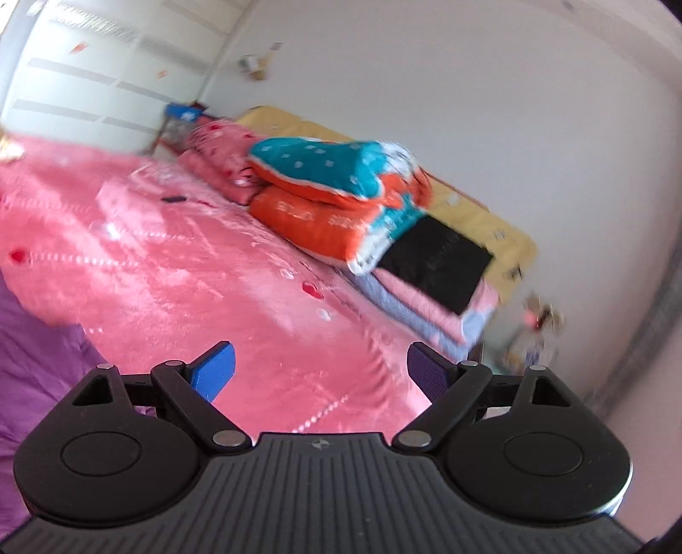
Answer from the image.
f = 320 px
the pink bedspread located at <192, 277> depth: 27 inches.
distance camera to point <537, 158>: 47 inches.
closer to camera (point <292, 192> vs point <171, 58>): Point <292, 192>.
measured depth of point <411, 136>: 59 inches.
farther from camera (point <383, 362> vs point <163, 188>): Point <163, 188>.
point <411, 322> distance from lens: 43 inches.
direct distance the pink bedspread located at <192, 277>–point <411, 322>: 30 inches.
